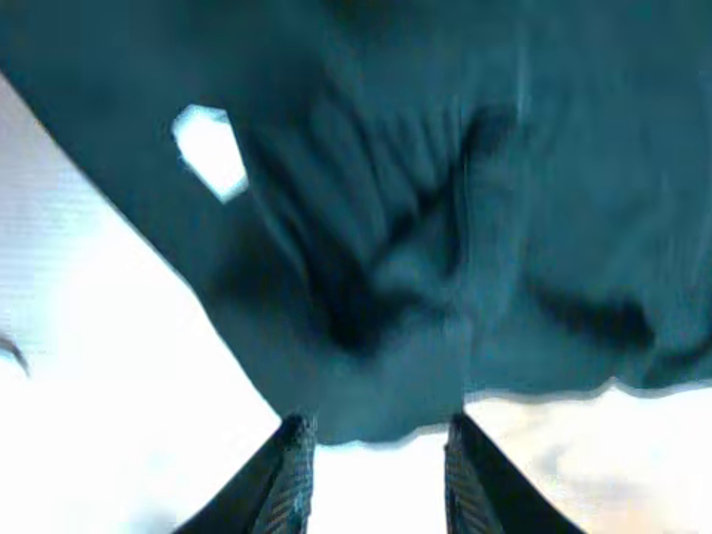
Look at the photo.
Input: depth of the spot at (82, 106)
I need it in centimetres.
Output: I'd say 19 centimetres.
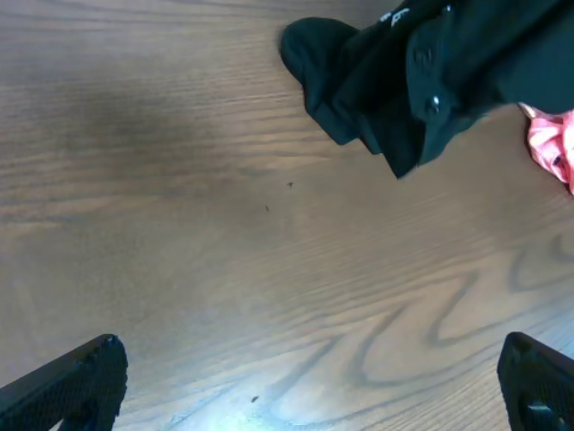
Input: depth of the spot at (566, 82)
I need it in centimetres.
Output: I'd say 25 centimetres.
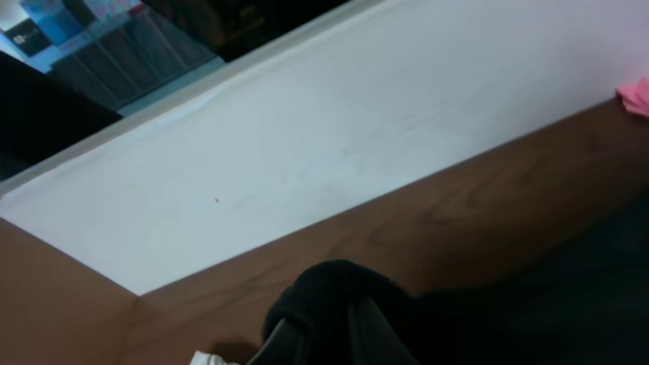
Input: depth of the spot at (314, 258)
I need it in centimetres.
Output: I'd say 69 centimetres.
